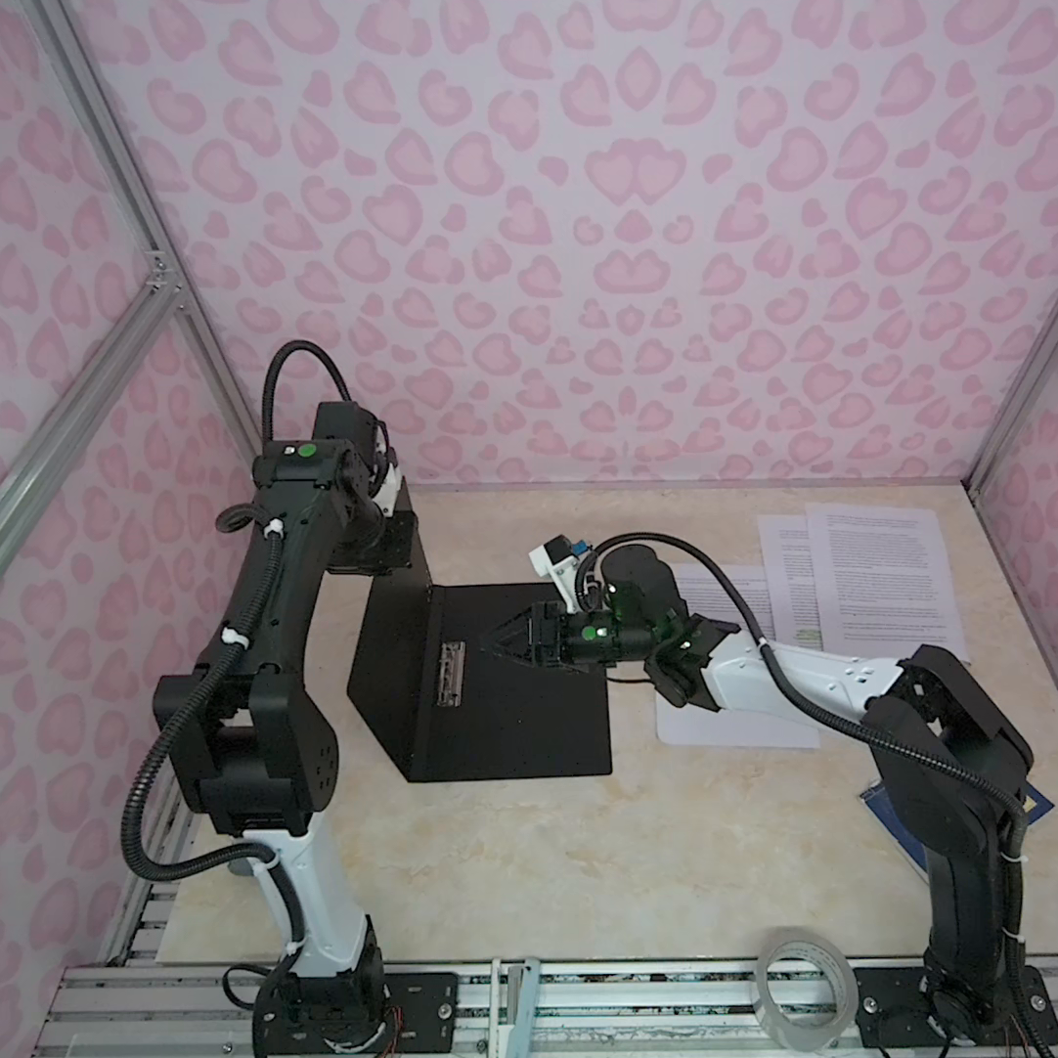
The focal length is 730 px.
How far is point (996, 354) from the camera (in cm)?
108.1
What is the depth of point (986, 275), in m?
0.987
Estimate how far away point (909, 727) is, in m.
0.508
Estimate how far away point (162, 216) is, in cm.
89.8
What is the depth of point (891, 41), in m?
0.788
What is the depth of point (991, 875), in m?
0.556
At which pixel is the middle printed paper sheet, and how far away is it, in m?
(795, 604), 1.079 m
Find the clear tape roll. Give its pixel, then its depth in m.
(795, 1036), 0.716 m
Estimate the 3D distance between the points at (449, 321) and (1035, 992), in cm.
105.7
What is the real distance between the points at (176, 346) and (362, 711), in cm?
58.7
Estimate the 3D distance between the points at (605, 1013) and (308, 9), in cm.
108.6
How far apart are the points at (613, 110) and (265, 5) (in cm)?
37.5
